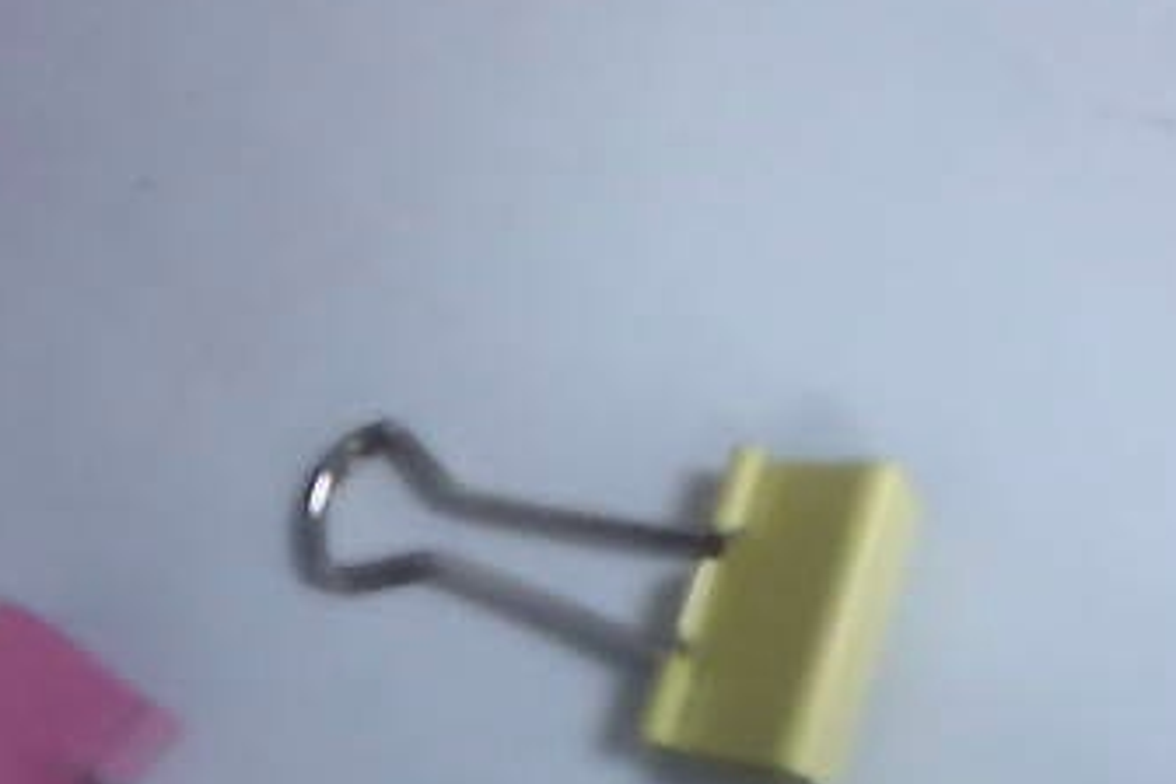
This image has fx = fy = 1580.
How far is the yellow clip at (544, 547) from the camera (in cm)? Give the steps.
Physical span ≈ 4.9 cm
Endpoints: (304, 486), (884, 635)
Apparent span = sqrt((884 - 304)^2 + (635 - 486)^2) = 599 px
Distance = focal length * physical span / apparent span = 1580 * 4.9 / 599 = 12.9 cm
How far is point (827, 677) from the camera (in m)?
0.121
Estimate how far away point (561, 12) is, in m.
0.145
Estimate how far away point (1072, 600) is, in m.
0.134
